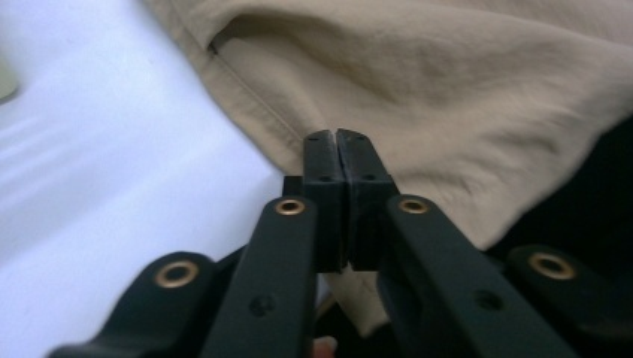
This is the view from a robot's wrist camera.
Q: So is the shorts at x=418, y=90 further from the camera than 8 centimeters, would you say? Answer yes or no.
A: Yes
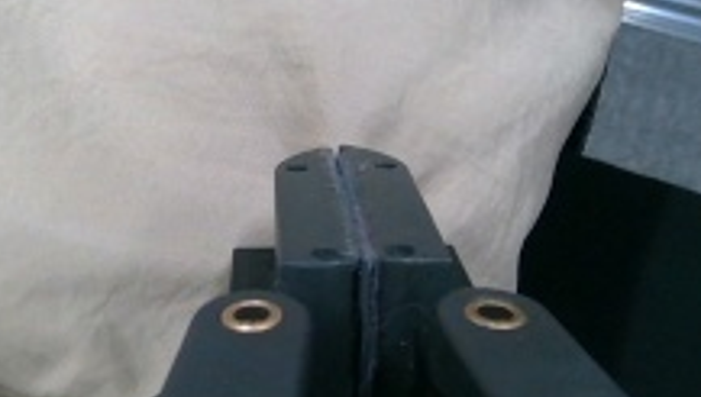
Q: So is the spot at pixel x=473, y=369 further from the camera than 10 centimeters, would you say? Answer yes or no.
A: No
